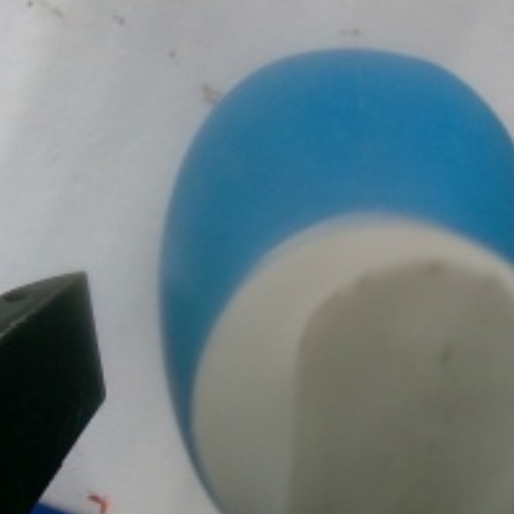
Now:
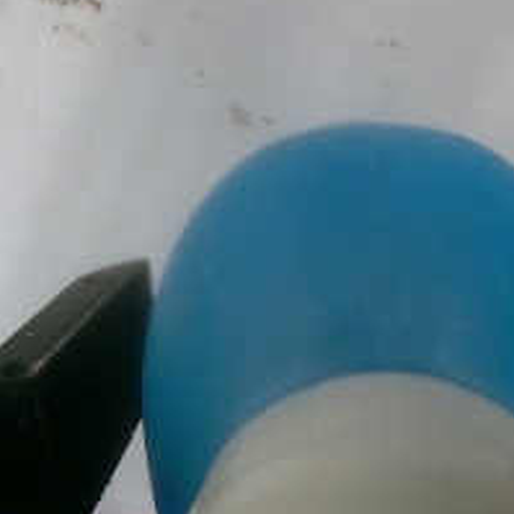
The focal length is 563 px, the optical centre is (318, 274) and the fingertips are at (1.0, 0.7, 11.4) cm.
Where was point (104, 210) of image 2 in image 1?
[74, 183]
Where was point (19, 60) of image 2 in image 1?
out of view
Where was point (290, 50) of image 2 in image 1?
[259, 34]
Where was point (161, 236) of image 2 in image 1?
[132, 207]
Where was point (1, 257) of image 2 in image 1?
out of view
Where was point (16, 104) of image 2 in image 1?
out of view
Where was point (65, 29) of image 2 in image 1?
[40, 5]
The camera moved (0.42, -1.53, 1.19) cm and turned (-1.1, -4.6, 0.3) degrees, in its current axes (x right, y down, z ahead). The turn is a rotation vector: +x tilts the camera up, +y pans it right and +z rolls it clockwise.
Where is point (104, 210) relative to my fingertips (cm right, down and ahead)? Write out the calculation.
Same point in image 1: (74, 183)
Lens distortion: small
Corrected for the turn = (74, 183) rotated by (1.1, 4.6, -0.3) degrees = (125, 176)
Disparity in y = 176 - 210 = -34 px
Pixels from centre = 176 - 274 = -98 px
Depth = (focal length · move down - pixels from centre · move ahead) / disparity = (563 · (-1.53) - (-98) · 1.19) / (-34) = (-861.39 - (-116.62)) / (-34) = -744.77 / (-34) = 21.9 cm
Right of the camera = (x - centre x) · depth / focal length = (104 - 318) · 21.9 / 563 = -8.3 cm
Down from the camera = (y - centre y) · depth / focal length = (210 - 274) · 21.9 / 563 = -2.5 cm
From the fingertips = (right, down, depth) - fingertips = (-8.3, -2.5, 21.9) - (1.0, 0.7, 11.4) = (-9.3, -3.2, 10.5) cm
Between the fingers? no
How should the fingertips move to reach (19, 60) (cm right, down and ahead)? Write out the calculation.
Same point in image 1: out of view, so can't triangulate
Depth ≈ 20.8 cm
Right of the camera ≈ -11.2 cm
Down from the camera ≈ -8.0 cm
From the fingertips = (right, down, depth) - fingertips = (-11.2, -8.0, 20.8) - (1.0, 0.7, 11.4) = (-12.2, -8.7, 9.4) cm
Between the fingers? no
